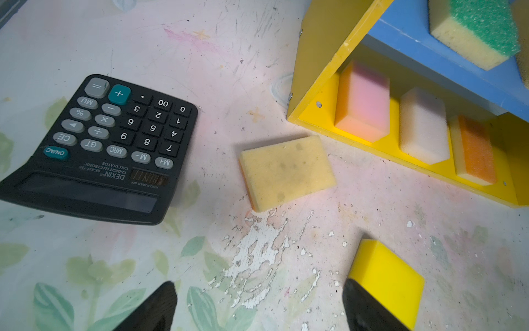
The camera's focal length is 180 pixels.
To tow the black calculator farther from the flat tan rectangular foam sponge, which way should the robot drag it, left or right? left
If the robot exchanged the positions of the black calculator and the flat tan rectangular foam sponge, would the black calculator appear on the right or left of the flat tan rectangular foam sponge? right
